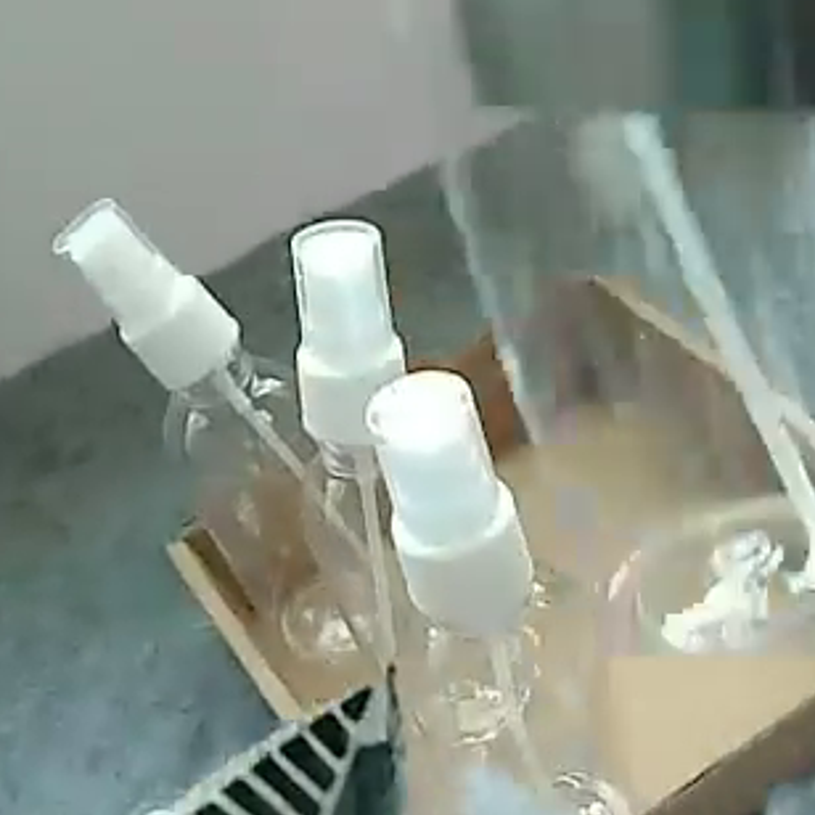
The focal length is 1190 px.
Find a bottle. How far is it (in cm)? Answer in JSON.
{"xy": [231, 422], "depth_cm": 29.1}
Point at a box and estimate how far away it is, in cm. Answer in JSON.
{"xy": [707, 734], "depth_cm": 30.2}
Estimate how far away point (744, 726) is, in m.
0.300
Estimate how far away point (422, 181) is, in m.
0.508
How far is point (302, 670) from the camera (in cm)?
34.6
